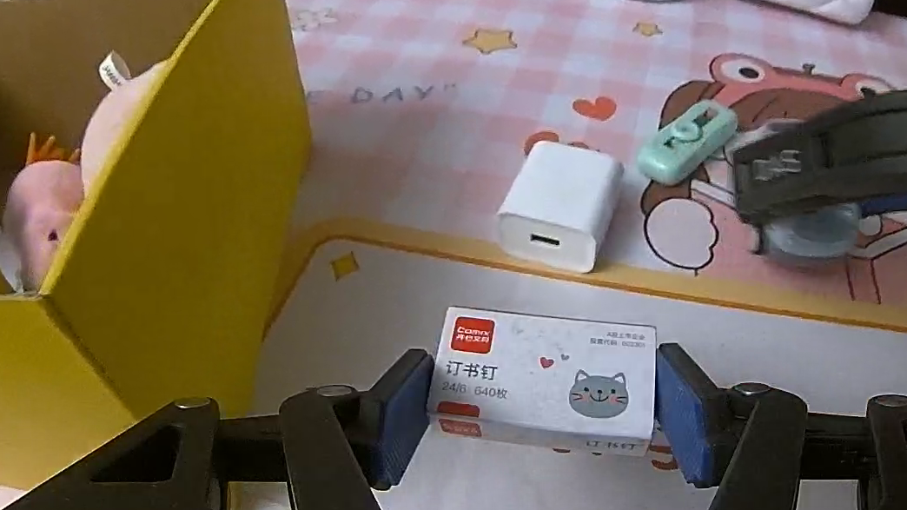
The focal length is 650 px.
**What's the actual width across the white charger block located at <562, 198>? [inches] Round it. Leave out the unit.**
2

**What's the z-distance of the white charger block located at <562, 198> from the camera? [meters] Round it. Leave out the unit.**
0.27

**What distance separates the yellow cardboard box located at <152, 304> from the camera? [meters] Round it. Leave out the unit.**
0.15

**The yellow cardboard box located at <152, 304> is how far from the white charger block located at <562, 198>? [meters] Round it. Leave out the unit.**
0.17

